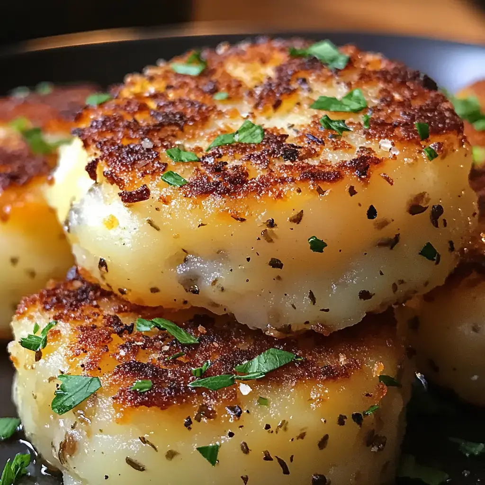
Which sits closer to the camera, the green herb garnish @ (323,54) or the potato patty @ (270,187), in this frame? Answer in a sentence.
Between the green herb garnish @ (323,54) and the potato patty @ (270,187), the one closer to the camera is the potato patty.

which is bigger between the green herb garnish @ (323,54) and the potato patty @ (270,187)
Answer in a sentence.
Comparing the green herb garnish @ (323,54) and the potato patty @ (270,187), the one that measures more along its longest axis is the potato patty.

